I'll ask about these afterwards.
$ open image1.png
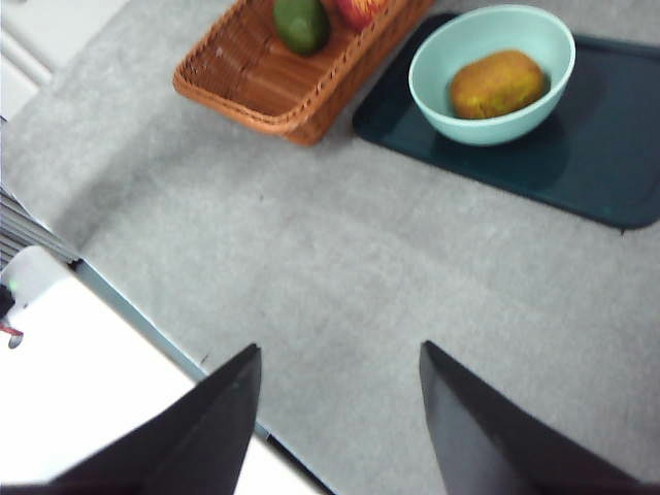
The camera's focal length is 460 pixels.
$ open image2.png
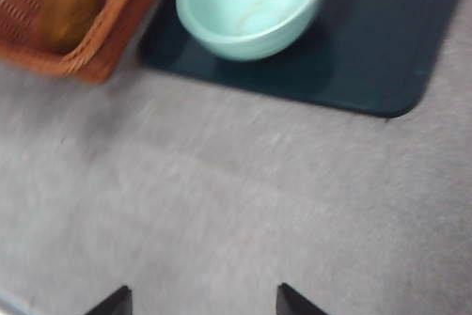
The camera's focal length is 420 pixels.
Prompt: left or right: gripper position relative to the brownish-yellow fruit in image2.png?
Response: Right.

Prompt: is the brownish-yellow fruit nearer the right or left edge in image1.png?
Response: Right.

